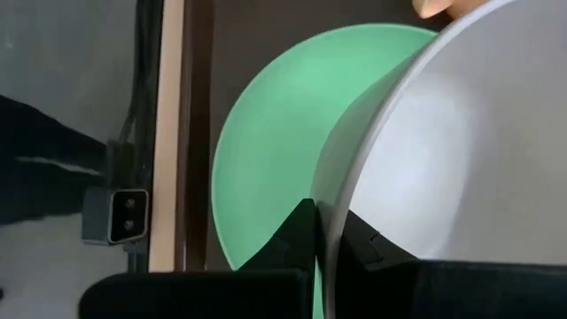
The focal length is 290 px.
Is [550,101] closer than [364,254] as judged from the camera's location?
No

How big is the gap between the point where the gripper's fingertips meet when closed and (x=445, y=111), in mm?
82

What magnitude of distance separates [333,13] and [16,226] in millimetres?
371

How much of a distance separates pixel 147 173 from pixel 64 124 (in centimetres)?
10.4

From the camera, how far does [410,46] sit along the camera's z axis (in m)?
0.224

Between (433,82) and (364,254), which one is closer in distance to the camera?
(364,254)

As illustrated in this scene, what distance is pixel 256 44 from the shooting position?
10.52 inches

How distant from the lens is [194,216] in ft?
0.819

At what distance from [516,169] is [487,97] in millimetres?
42

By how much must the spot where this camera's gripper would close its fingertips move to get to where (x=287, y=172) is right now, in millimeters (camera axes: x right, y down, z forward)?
(-12, -8, 135)

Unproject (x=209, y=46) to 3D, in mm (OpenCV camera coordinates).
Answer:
(-75, -107, 270)

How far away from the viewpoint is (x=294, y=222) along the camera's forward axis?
0.081 metres

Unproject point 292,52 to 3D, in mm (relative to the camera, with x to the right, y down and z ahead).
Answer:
(3, -84, 225)

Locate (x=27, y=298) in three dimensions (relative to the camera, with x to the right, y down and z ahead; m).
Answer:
(-0.250, 0.132, 0.272)

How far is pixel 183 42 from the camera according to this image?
0.257 meters

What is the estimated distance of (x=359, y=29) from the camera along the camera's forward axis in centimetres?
22.0

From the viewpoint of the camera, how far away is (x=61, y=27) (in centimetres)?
29.3

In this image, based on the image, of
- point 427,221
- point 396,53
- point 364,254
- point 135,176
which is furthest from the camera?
point 135,176

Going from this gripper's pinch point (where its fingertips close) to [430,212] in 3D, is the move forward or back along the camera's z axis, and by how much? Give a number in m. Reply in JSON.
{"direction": "forward", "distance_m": 0.041}

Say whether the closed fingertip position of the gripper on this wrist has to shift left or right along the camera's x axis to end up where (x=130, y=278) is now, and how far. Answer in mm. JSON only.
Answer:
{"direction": "left", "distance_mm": 30}

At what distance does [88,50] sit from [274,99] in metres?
0.204

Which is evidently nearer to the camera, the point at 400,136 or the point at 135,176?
the point at 400,136

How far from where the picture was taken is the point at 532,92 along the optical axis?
130 millimetres

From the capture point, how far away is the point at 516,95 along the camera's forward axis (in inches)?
5.21

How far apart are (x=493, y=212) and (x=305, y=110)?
152 mm

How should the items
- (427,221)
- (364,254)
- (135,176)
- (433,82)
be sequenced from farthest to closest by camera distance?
1. (135,176)
2. (427,221)
3. (433,82)
4. (364,254)

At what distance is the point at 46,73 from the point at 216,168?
224 millimetres
